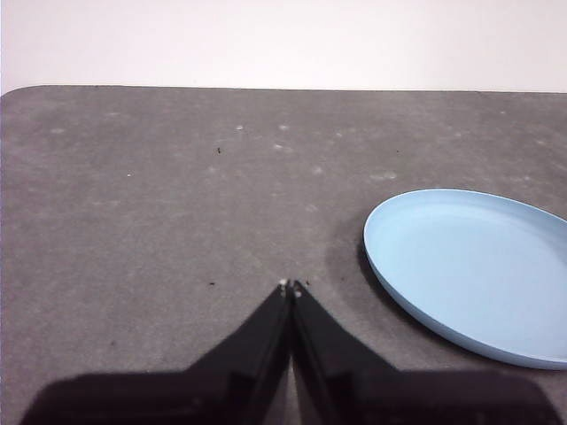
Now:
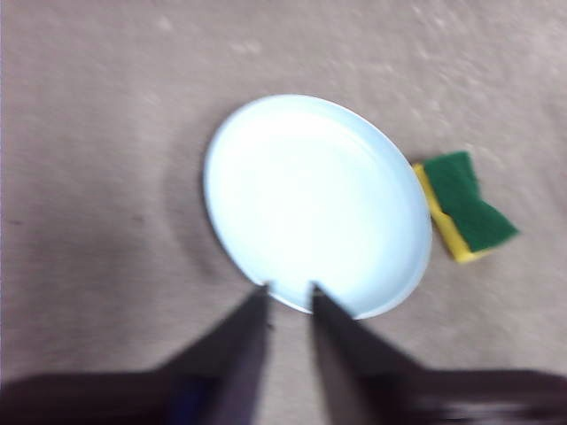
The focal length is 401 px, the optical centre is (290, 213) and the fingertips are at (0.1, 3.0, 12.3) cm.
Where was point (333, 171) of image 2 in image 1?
[494, 247]
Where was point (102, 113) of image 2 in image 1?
[274, 218]
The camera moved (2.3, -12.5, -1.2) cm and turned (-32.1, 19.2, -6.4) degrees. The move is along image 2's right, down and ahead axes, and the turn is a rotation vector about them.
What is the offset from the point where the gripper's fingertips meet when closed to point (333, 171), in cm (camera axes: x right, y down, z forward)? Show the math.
Same point in image 1: (494, 247)
Lens distortion: small
Without the rotation = (494, 247) rotated by (32.1, -19.2, 6.4) degrees = (362, 30)
Shift in y = 30 - 171 = -141 px
Pixels from centre = 30 - 213 = -183 px
Depth = (focal length · move down - pixels from centre · move ahead) / shift = (401 · (-12.5) - (-183) · (-1.2)) / (-141) = (-5012.5 - 219.6) / (-141) = -5232.1 / (-141) = 37.1 cm
Right of the camera = (x - centre x) · depth / focal length = (333 - 290) · 37.1 / 401 = 4.0 cm
Down from the camera = (y - centre y) · depth / focal length = (171 - 213) · 37.1 / 401 = -3.9 cm
From the fingertips = (right, down, depth) - fingertips = (4.0, -3.9, 37.1) - (0.1, 3.0, 12.3) = (3.9, -6.9, 24.8) cm
Between the fingers? no
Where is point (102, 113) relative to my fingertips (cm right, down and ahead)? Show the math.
Same point in image 1: (274, 218)
Lens distortion: small
Without the rotation = (274, 218) rotated by (32.1, -19.2, 6.4) degrees = (127, -56)
Shift in y = -56 - 113 = -169 px
Pixels from centre = -56 - 213 = -269 px
Depth = (focal length · move down - pixels from centre · move ahead) / shift = (401 · (-12.5) - (-269) · (-1.2)) / (-169) = (-5012.5 - 322.8) / (-169) = -5335.3 / (-169) = 31.6 cm
Right of the camera ≈ -14.6 cm
Down from the camera ≈ -7.7 cm
From the fingertips = (right, down, depth) - fingertips = (-14.6, -7.7, 31.6) - (0.1, 3.0, 12.3) = (-14.7, -10.7, 19.3) cm
Between the fingers? no
